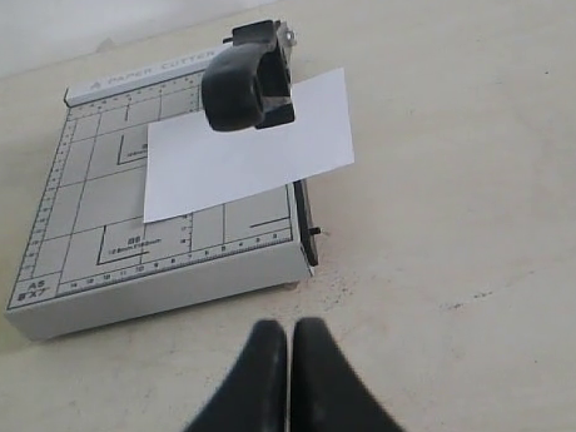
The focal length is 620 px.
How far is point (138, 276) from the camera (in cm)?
34.5
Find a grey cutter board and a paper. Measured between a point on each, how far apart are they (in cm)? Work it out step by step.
Grey cutter board: pixel (98, 267), depth ≈ 35.9 cm
Paper: pixel (200, 168), depth ≈ 39.7 cm
Difference across the image ≈ 8.0 cm
Depth difference = 39.7 - 35.9 = 3.8 cm
Distance = √(difference across the image² + depth difference²) = √(8.0² + 3.8²) = 8.9 cm
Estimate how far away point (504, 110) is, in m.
0.414
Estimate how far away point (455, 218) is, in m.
0.361
